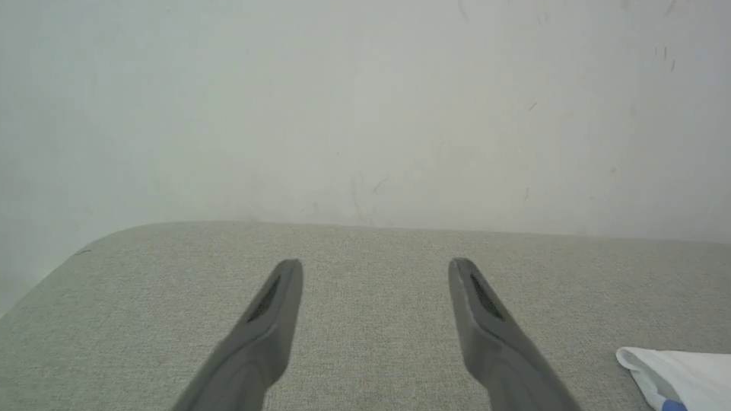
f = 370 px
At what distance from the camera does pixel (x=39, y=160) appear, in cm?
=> About 52.4 centimeters.
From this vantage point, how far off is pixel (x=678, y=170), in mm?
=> About 531 millimeters.
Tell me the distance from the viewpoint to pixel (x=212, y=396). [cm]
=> The depth is 6.4 centimeters.
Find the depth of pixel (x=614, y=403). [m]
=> About 0.204 meters from the camera.
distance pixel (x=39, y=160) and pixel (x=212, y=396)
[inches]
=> About 24.8 inches apart.
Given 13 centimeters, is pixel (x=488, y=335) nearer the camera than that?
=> yep
